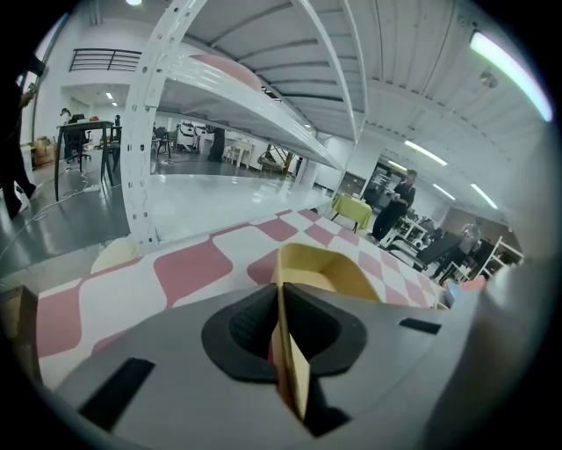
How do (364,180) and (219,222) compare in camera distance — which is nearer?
(219,222)

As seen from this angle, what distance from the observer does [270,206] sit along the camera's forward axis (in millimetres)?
670

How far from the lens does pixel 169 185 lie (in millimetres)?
492

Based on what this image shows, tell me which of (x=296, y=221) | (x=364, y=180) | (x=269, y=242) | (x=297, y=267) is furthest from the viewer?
(x=364, y=180)

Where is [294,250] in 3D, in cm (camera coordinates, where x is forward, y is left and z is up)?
(15.1, -1.8, -3.5)

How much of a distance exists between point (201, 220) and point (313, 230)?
0.319m

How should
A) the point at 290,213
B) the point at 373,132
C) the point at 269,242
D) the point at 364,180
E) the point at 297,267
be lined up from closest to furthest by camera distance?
the point at 297,267, the point at 269,242, the point at 290,213, the point at 373,132, the point at 364,180

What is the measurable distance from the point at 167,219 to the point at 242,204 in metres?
0.309

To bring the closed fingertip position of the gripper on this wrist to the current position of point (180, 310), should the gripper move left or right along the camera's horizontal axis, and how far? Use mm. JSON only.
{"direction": "left", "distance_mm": 64}

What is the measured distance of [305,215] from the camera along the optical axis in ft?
1.308

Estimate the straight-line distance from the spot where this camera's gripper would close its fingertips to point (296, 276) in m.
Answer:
0.045

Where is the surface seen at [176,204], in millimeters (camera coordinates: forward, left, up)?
(389, 351, 56)

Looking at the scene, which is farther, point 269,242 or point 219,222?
point 219,222

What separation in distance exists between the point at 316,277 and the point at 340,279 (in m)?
0.034

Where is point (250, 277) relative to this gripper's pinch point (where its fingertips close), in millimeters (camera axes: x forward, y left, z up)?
(41, 42, -15)

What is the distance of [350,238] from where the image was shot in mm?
349

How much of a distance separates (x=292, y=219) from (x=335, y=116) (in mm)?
1201

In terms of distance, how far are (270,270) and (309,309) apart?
0.102m

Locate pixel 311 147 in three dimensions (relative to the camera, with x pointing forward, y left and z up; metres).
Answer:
(0.562, -0.151, 0.343)

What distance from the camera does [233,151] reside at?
3.412 m

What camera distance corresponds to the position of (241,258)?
0.566 ft

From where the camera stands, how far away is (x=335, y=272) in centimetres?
16.2

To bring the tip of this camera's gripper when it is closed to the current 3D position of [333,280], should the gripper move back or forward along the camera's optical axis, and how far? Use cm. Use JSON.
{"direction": "forward", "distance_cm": 5.0}

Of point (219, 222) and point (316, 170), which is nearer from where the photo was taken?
point (219, 222)

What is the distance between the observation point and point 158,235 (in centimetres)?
24.3

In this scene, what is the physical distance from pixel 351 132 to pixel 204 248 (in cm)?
160.4

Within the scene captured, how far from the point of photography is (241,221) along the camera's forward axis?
16.98 inches
